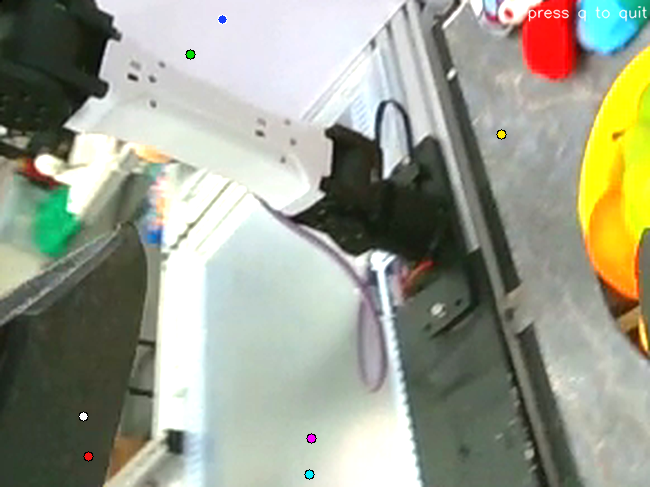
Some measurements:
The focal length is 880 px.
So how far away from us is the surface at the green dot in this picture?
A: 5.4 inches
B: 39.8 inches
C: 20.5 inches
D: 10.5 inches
B
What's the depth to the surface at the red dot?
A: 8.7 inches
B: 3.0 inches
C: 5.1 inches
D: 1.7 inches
C
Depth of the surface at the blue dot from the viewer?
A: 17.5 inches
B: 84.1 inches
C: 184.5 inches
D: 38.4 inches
D
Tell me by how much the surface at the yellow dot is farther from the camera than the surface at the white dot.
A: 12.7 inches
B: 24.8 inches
B
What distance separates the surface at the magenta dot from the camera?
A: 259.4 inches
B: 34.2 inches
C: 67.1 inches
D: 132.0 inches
B
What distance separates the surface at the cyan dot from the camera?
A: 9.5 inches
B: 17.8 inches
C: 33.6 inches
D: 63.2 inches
C
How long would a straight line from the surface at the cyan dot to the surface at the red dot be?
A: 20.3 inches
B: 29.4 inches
B
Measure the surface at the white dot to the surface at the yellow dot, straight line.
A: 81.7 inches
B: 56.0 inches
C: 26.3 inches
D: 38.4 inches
C
